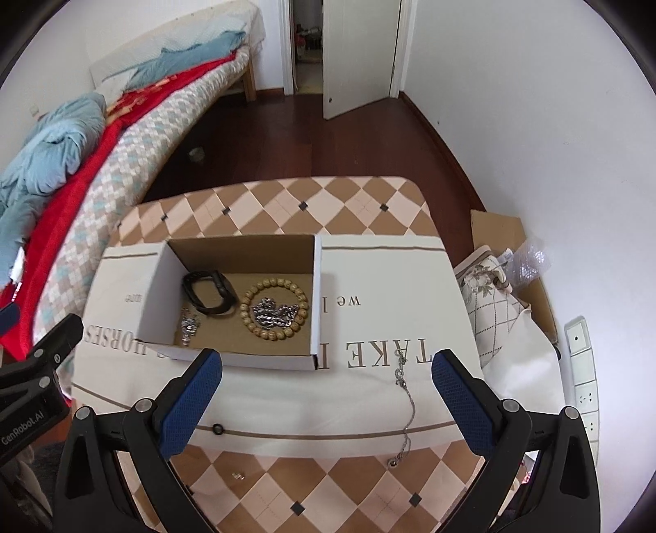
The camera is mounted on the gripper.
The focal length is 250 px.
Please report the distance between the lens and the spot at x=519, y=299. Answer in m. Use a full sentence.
The camera is separated from the spot at x=519, y=299 by 0.644 m.
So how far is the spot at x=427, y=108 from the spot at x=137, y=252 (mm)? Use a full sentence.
The real-world distance between the spot at x=427, y=108 and the spot at x=137, y=252 is approximately 1724 mm.
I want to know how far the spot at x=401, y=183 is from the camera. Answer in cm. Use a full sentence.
Seen from the camera, the spot at x=401, y=183 lies at a depth of 39.7 cm.
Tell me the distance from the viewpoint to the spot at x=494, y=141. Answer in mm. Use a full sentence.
The camera sees the spot at x=494, y=141 at a depth of 742 mm.
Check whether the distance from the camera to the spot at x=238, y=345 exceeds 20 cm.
Yes.
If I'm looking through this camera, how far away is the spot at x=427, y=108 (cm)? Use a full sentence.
The estimated depth of the spot at x=427, y=108 from the camera is 127.7 cm.
